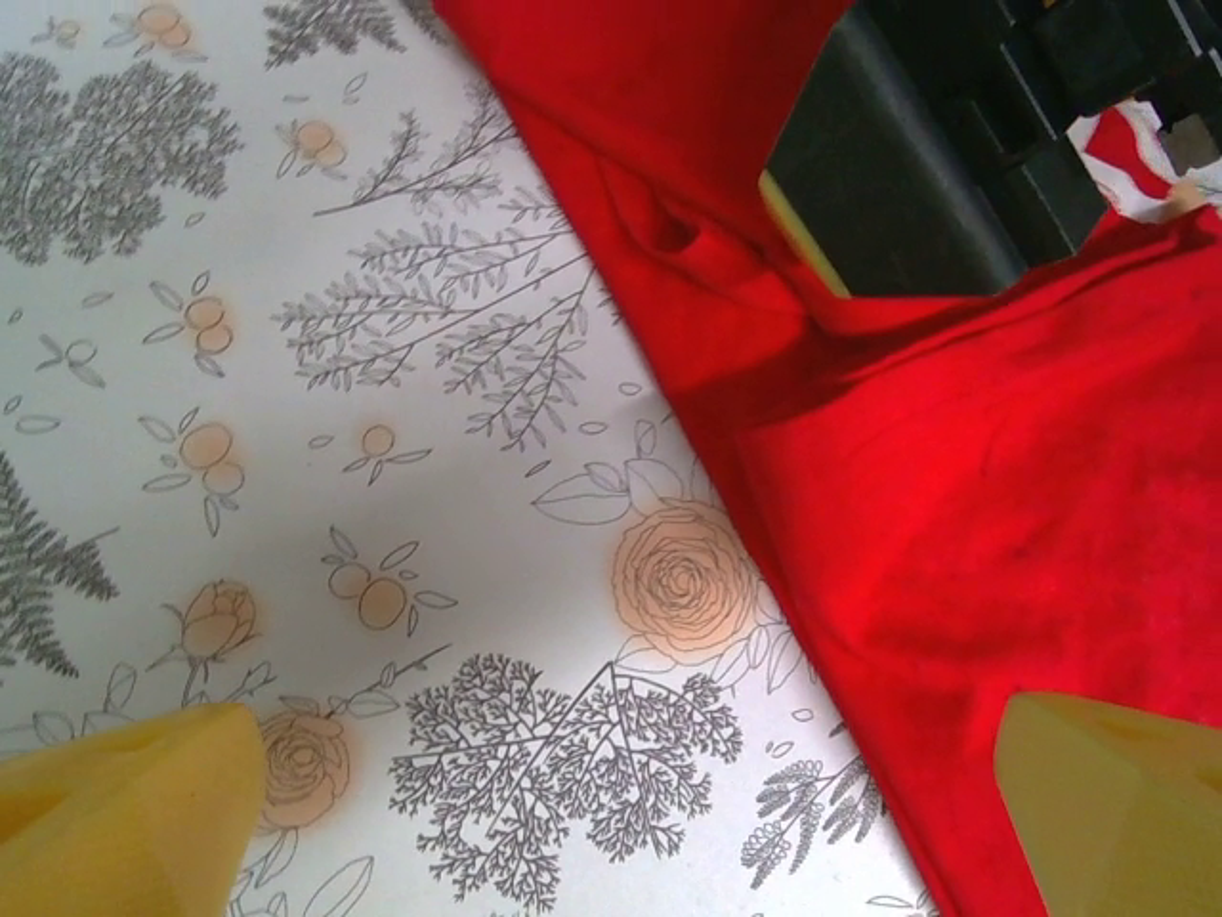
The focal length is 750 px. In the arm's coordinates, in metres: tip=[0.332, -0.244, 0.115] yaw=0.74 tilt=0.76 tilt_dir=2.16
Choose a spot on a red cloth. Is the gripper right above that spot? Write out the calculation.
Red cloth: pixel (969, 488)
Going straight down, the gripper lands at: (575, 709)
Offset right in the picture ≈ 0.100 m
Offset up in the picture ≈ 0.053 m
Picture right, in the arm's axes = (cos(yaw), sin(yaw)) = (cos(0.74), sin(0.74)) = (0.738, 0.674)
Picture up, in the arm's axes = (-sin(yaw), cos(yaw)) = (-0.674, 0.738)
Move = offset right × picture right + offset up × picture up = 0.100 × (0.738, 0.674) + 0.053 × (-0.674, 0.738) = (0.038, 0.107) m
New position = tip + move = (0.332, -0.244) + (0.038, 0.107) = (0.370, -0.137) m
Length of the move = √(0.038² + 0.107²) = 0.114 m
Lined up (within 0.02 m)? 0.114 ≥ 0.02, so no
